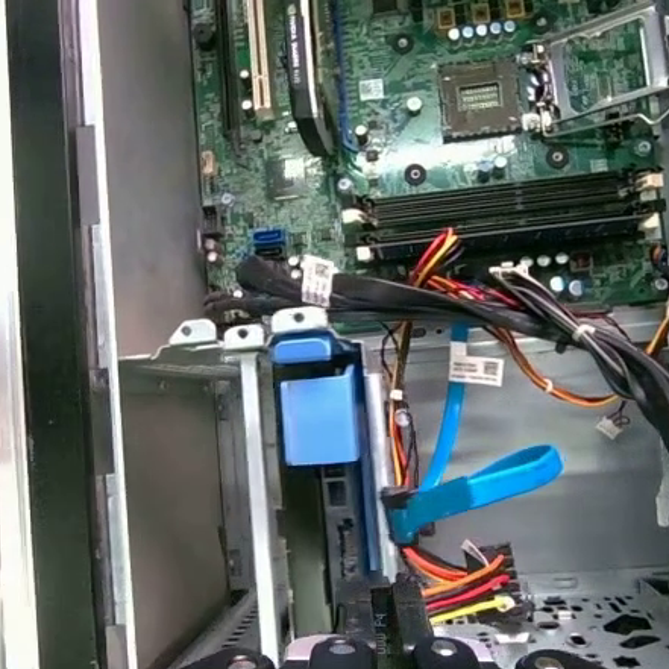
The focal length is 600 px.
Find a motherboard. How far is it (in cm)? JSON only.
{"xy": [367, 125], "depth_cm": 33.0}
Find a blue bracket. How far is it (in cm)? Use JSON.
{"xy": [519, 474], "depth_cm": 20.4}
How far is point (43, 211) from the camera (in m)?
0.18
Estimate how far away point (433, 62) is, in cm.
32.7
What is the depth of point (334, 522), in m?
0.19
